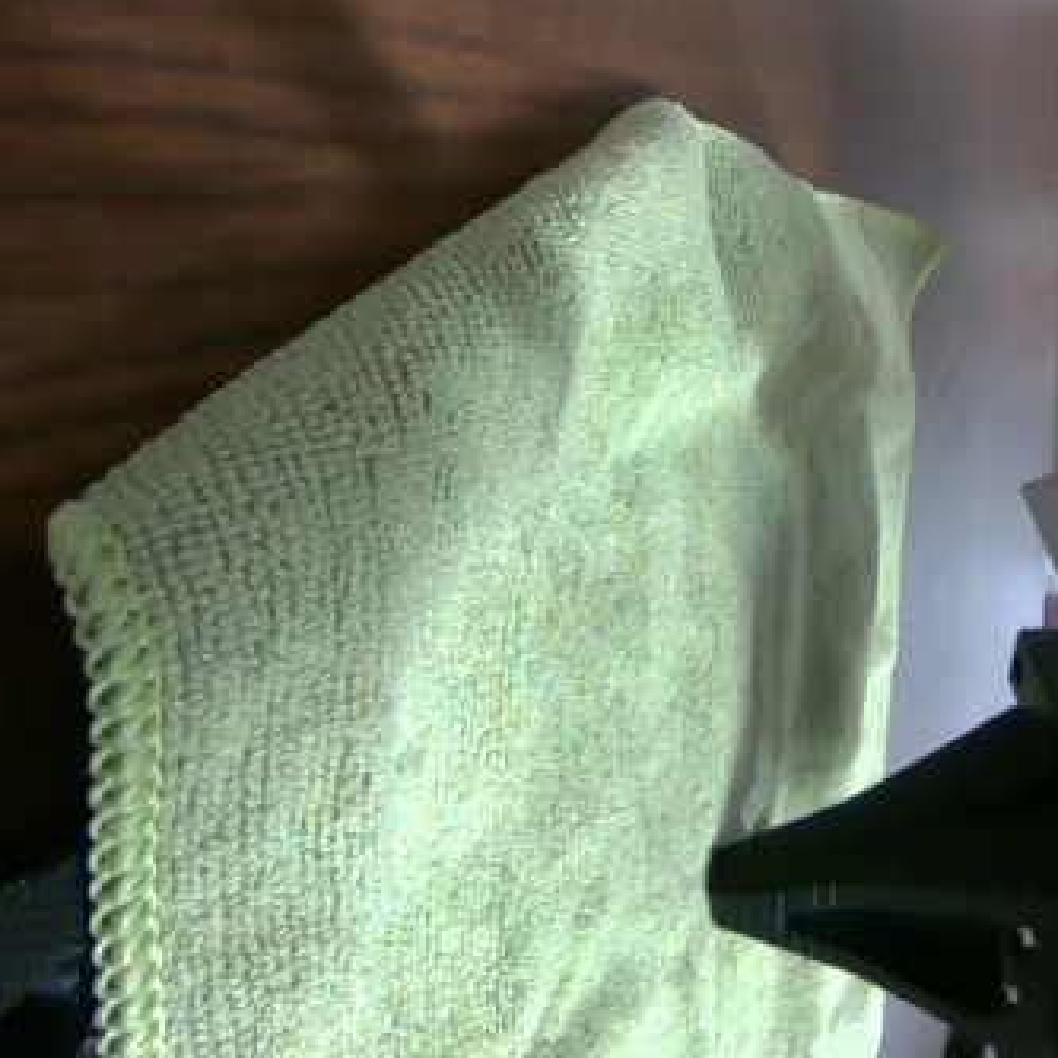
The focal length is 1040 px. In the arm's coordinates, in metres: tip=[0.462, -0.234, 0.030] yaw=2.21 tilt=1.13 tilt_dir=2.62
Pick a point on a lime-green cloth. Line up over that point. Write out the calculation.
Lime-green cloth: pixel (478, 579)
Spot straight below the gripper: (345, 790)
Offset right in the image ≈ 0.029 m
Offset up in the image ≈ 0.019 m
Image right, in the arm's axes = (cos(yaw), sin(yaw)) = (cos(2.21), sin(2.21)) = (-0.597, 0.803)
Image up, in the arm's axes = (-sin(yaw), cos(yaw)) = (-0.803, -0.597)
Move = offset right × image right + offset up × image up = 0.029 × (-0.597, 0.803) + 0.019 × (-0.803, -0.597) = (-0.033, 0.012) m
New position = tip + move = (0.462, -0.234) + (-0.033, 0.012) = (0.429, -0.222) m
Length of the move = √((-0.033)² + 0.012²) = 0.035 m
Lined up before the move (within 0.02 m)? 0.035 ≥ 0.02, so no
